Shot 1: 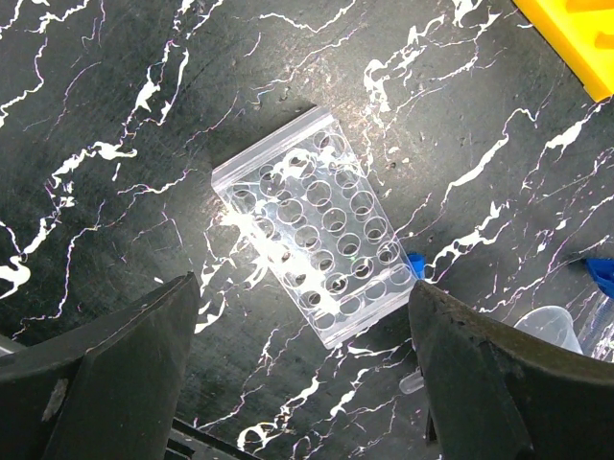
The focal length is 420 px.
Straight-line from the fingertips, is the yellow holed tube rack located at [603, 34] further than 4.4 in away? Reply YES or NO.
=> YES
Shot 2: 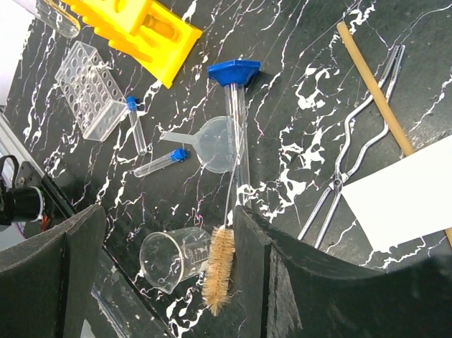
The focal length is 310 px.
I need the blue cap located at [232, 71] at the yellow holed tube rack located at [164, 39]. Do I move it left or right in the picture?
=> Left
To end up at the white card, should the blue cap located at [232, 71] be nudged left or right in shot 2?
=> Right
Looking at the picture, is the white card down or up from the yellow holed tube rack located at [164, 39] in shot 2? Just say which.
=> Down
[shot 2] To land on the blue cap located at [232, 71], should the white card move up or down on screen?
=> Up
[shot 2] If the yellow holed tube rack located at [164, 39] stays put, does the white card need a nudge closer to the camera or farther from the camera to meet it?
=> Farther
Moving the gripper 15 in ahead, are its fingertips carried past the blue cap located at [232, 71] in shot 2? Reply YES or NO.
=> YES
